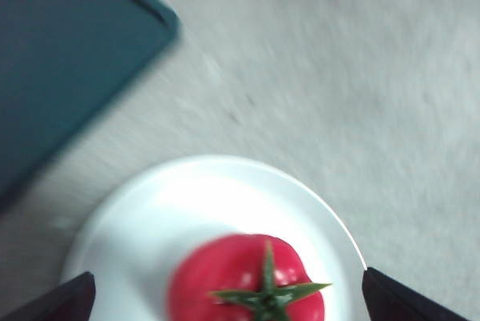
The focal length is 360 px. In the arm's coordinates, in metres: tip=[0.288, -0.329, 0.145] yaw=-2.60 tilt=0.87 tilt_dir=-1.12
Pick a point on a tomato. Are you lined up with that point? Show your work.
Tomato: pixel (246, 306)
Where the gripper would land if lowered straight down: (221, 307)
Offset right in the picture ≈ 0.011 m
Offset up in the picture ≈ 0.001 m
Picture right, in the arm's axes = (cos(yaw), sin(yaw)) = (cos(-2.60), sin(-2.60)) = (-0.857, -0.516)
Picture up, in the arm's axes = (-sin(yaw), cos(yaw)) = (0.516, -0.857)
Move = offset right * picture right + offset up * picture up = 0.011 * (-0.857, -0.516) + 0.001 * (0.516, -0.857) = (-0.009, -0.007) m
Target = tip + move = (0.288, -0.329) + (-0.009, -0.007) = (0.279, -0.336) m
Length of the move = sqrt((-0.009)^2 + (-0.007)^2) = 0.011 m
Lined up (within 0.02 m)? 0.011 < 0.02, so yes
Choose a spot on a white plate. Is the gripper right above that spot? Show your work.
White plate: pixel (191, 200)
Where the gripper would land if lowered straight down: (221, 307)
Offset right in the picture ≈ -0.017 m
Offset up in the picture ≈ 0.084 m
Picture right, in the arm's axes = (cos(yaw), sin(yaw)) = (cos(-2.60), sin(-2.60)) = (-0.857, -0.516)
Picture up, in the arm's axes = (-sin(yaw), cos(yaw)) = (0.516, -0.857)
Move = offset right * picture right + offset up * picture up = -0.017 * (-0.857, -0.516) + 0.084 * (0.516, -0.857) = (0.058, -0.063) m
Target = tip + move = (0.288, -0.329) + (0.058, -0.063) = (0.346, -0.392) m
Length of the move = sqrt(0.058^2 + (-0.063)^2) = 0.086 m
Lined up (within 0.02 m)? 0.086 >= 0.02, so no
